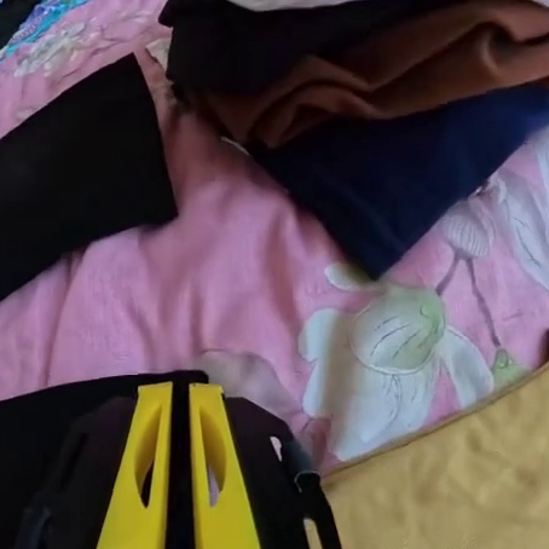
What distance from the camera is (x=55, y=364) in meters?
0.183

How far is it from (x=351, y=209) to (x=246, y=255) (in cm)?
6.5

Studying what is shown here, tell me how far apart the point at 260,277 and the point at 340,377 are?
71 millimetres

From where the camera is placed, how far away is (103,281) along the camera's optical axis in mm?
205

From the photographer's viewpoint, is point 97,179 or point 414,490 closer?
point 414,490

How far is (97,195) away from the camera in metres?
0.239

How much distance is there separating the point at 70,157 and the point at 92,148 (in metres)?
0.023

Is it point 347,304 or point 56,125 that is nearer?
point 347,304

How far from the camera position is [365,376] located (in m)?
0.167

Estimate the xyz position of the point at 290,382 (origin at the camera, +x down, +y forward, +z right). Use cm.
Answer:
(5.5, 17.4, 1.0)

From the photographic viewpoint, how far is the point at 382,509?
0.125m

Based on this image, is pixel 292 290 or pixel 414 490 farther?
pixel 292 290

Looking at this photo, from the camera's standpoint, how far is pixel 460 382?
0.542 feet

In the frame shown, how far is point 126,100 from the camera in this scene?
11.44 inches

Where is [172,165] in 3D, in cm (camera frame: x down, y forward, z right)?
(-8.4, 24.8, -7.1)

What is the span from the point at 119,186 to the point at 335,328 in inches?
7.16

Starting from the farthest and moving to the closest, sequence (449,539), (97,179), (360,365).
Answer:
(97,179)
(360,365)
(449,539)

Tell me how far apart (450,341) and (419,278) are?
37 mm

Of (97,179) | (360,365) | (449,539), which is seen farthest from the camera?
(97,179)

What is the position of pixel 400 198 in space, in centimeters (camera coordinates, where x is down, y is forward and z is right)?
(-4.3, 18.8, 6.9)

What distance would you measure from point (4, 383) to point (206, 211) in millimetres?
195

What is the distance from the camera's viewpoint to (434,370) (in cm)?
16.8

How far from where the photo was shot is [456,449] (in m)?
0.139
